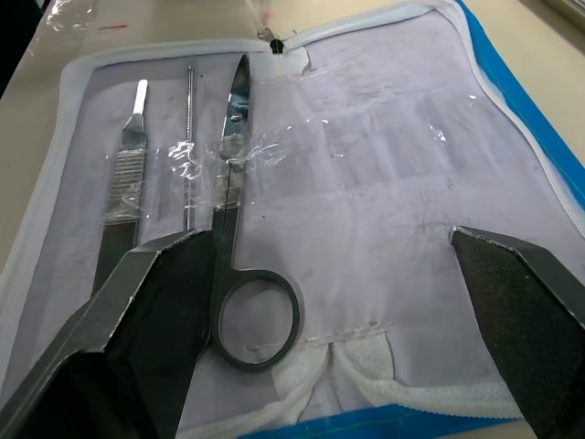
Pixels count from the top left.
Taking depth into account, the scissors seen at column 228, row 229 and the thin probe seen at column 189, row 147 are 4 cm apart.
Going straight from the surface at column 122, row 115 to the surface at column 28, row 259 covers 7 cm.
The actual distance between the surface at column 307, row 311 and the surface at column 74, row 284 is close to 7 cm.
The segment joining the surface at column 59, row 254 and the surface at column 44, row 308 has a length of 2 cm.
